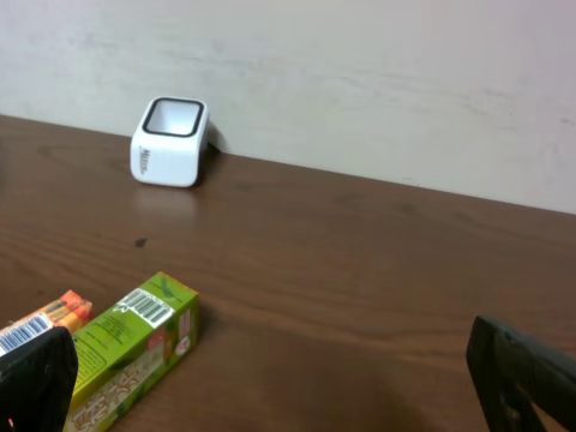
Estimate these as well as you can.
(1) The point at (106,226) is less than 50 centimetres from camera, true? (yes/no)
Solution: Yes.
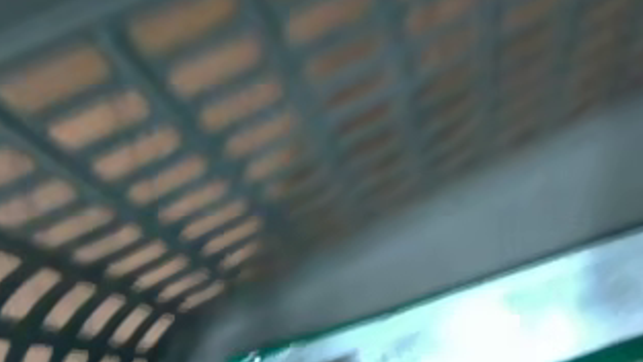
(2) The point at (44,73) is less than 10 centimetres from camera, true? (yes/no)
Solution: No.
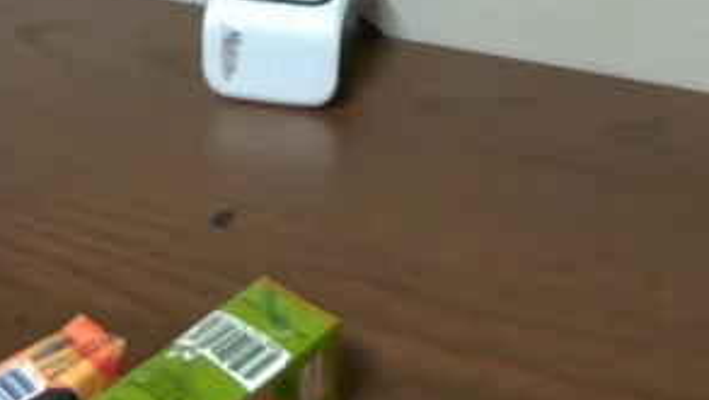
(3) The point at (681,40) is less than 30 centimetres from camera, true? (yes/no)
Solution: No.
